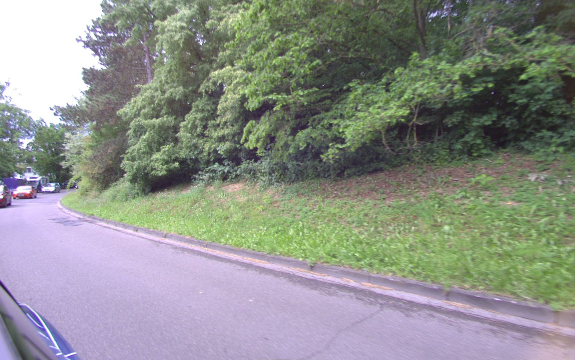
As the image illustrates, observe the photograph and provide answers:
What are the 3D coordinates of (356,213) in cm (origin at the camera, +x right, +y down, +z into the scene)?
(164, 74, 668)

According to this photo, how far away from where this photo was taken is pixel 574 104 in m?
6.83

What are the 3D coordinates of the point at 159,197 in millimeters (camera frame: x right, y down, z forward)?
(-6269, 926, 15167)

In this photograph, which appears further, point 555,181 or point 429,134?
point 429,134

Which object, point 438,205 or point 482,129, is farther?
point 482,129

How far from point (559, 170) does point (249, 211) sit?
7.25 metres

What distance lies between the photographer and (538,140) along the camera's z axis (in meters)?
7.10

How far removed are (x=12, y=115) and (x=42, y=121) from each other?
4945 mm

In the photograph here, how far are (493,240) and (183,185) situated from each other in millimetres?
13820

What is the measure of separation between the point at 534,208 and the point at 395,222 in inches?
87.0

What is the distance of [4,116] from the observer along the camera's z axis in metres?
53.8

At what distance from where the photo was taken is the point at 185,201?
1160 centimetres

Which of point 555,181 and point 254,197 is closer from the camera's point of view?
point 555,181

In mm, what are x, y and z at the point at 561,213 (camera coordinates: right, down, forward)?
(4332, 522, 4641)

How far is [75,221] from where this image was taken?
15426 mm

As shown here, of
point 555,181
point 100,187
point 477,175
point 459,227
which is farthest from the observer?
point 100,187

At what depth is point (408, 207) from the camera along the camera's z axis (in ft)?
20.5

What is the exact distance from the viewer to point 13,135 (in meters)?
54.5

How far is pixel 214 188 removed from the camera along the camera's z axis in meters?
12.6

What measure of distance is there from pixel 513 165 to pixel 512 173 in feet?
1.84

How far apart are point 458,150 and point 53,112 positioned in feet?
72.2

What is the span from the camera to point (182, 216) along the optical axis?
32.6ft

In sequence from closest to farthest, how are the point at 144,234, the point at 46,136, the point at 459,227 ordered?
the point at 459,227 < the point at 144,234 < the point at 46,136
